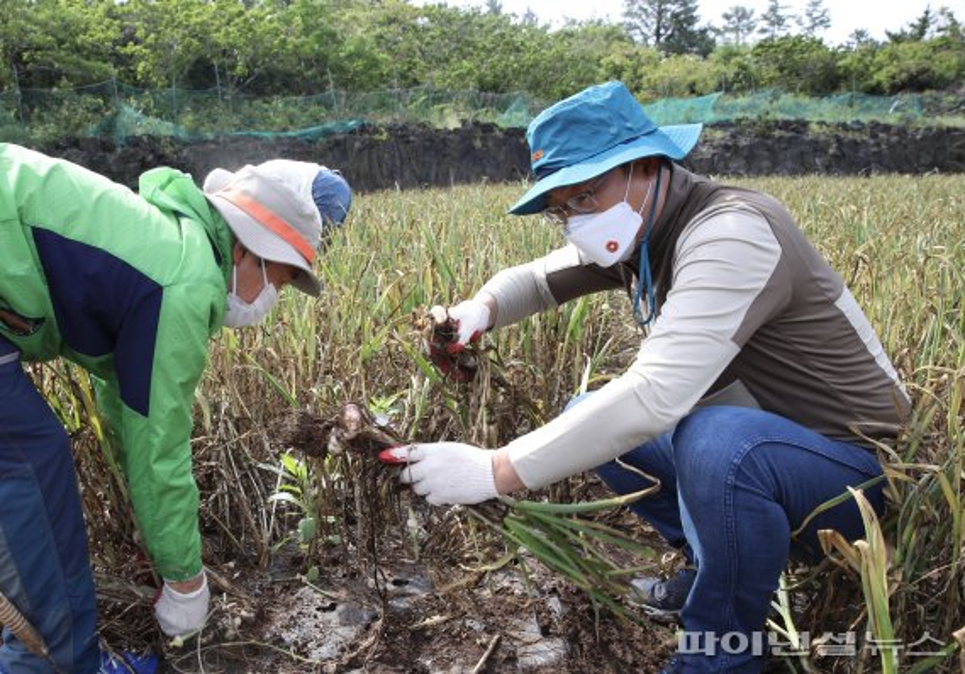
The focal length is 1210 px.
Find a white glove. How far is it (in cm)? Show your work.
Pixel: (446, 472)
Edges: (384, 452), (494, 483)
Size in pixels = √((494 - 384)² + (483 - 452)²) = 114 px
Physical size ≈ 18.9 cm
Distance = focal length × physical size / size in pixels = 1210 × 18.9 / 114 = 200.6 cm
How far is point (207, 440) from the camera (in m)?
2.452
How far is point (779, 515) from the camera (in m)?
1.957
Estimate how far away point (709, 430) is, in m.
2.000
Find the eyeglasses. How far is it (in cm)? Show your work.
Pixel: (575, 204)
Edges: (546, 221), (608, 174)
Size in pixels = √((608 - 546)² + (221 - 174)²) = 78 px
Physical size ≈ 13.7 cm
Distance = focal length × physical size / size in pixels = 1210 × 13.7 / 78 = 212.5 cm
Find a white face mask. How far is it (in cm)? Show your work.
Pixel: (608, 230)
Edges: (580, 250), (652, 189)
Size in pixels = √((652 - 580)² + (250 - 189)²) = 94 px
Physical size ≈ 16.6 cm
Distance = focal length × physical size / size in pixels = 1210 × 16.6 / 94 = 213.7 cm
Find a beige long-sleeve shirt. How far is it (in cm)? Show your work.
Pixel: (713, 331)
Edges: (499, 325), (865, 321)
Size in pixels = √((865 - 499)² + (325 - 321)²) = 366 px
Physical size ≈ 61.3 cm
Distance = focal length × physical size / size in pixels = 1210 × 61.3 / 366 = 202.7 cm
